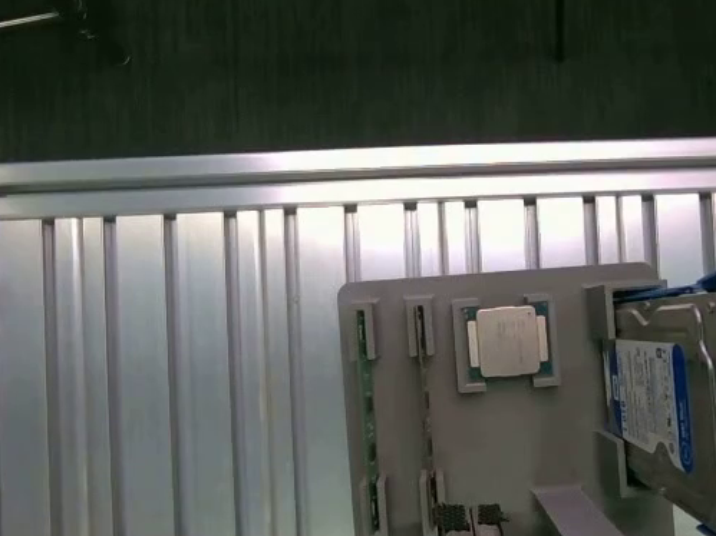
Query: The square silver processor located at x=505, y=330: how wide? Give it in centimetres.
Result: About 3.8 cm.
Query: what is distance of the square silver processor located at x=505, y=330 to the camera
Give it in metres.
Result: The depth is 0.353 m.
